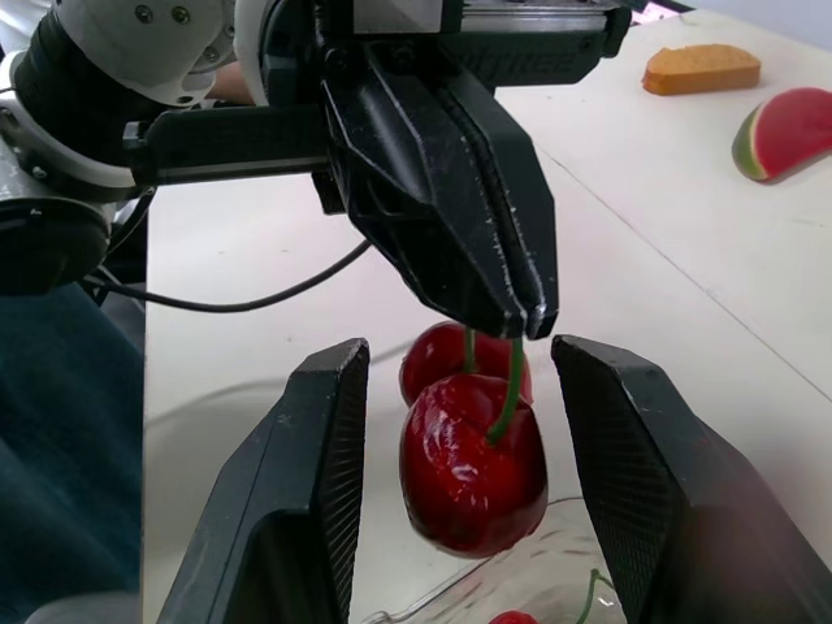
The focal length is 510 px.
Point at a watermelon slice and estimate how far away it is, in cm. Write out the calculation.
Location: (788, 129)
Edge pixels: (769, 100), (803, 167)
Apparent span = sqrt((803 - 769)^2 + (167 - 100)^2) = 75 px
Real span: about 6.6 cm
Depth = focal length * real span / apparent span = 510 * 6.6 / 75 = 44.9 cm
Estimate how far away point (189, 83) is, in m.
0.195
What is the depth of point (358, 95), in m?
0.090
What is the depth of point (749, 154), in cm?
43.0
